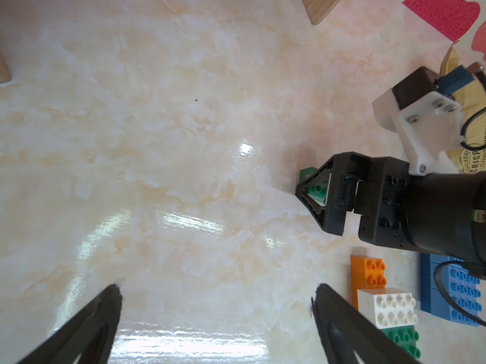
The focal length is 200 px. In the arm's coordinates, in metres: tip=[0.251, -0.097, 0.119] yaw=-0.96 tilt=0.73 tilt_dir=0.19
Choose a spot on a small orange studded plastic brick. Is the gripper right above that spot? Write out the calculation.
Small orange studded plastic brick: pixel (367, 267)
Going straight down, the gripper lands at: (180, 255)
Offset right in the image ≈ 0.222 m
Offset up in the image ≈ -0.023 m
Image right, in the arm's axes = (cos(yaw), sin(yaw)) = (cos(-0.96), sin(-0.96)) = (0.574, -0.819)
Image up, in the arm's axes = (-sin(yaw), cos(yaw)) = (0.819, 0.574)
Move = offset right · image right + offset up · image up = 0.222 · (0.574, -0.819) + (-0.023) · (0.819, 0.574) = (0.109, -0.195) m
Goal = tip + move = (0.251, -0.097) + (0.109, -0.195) = (0.360, -0.292) m
Distance to move = √(0.109² + (-0.195)²) = 0.223 m
Lined up (within 0.02 m)? 0.223 ≥ 0.02, so no
